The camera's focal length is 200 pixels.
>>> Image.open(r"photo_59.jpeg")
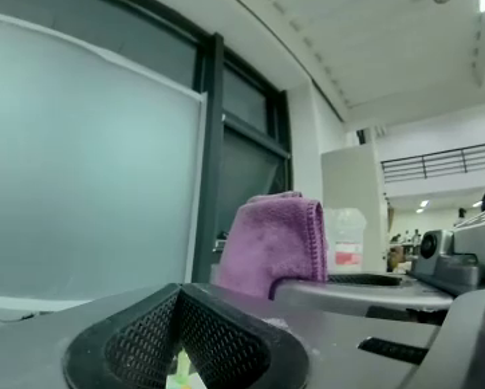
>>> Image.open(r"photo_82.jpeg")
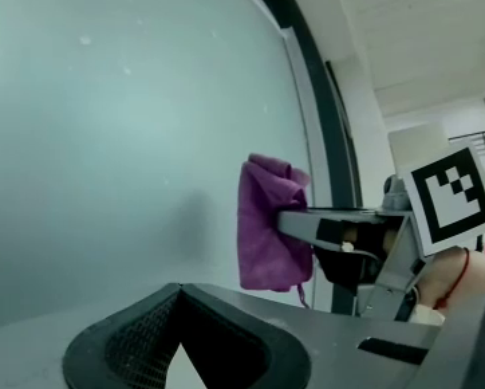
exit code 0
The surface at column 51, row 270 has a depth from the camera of 3.6 in.
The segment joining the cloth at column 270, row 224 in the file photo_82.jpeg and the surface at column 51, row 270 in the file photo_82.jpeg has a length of 8.1 in.
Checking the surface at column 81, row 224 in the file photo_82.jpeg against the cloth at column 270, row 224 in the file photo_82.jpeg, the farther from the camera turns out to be the cloth at column 270, row 224 in the file photo_82.jpeg.
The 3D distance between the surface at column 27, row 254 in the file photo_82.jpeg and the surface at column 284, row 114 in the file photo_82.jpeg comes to 22.5 in.
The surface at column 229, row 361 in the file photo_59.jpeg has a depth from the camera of 2.8 in.
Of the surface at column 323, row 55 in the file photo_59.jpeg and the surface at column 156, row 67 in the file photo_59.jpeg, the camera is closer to the surface at column 156, row 67 in the file photo_59.jpeg.
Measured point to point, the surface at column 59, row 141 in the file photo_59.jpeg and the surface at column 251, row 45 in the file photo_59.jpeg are 61.7 in apart.
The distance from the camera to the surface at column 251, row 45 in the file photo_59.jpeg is 57.2 in.
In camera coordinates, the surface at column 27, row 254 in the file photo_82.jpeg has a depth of 3.1 in.
